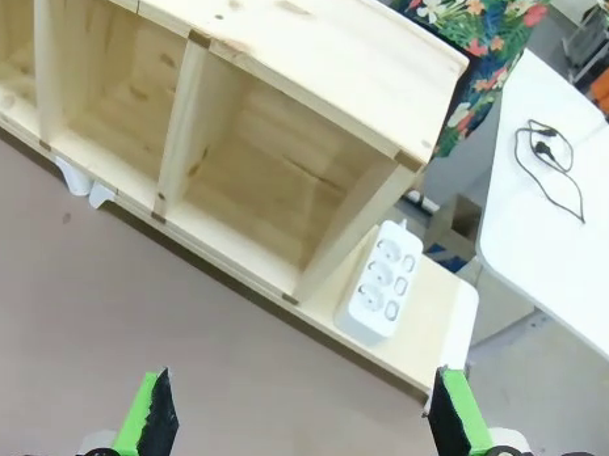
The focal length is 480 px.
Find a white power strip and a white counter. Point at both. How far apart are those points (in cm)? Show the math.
White power strip: at (385, 291), depth ≈ 59.7 cm
White counter: at (582, 266), depth ≈ 98.7 cm
Gap across the image ≈ 56.9 cm
Depth gap = 98.7 − 59.7 = 39.0 cm
Distance = √(gap across the image² + depth gap²) = √(56.9² + 39.0²) = 69.0 cm
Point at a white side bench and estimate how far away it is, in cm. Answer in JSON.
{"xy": [555, 254], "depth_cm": 96.8}
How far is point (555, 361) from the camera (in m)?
2.070
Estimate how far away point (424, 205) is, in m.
2.299
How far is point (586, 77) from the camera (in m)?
3.836
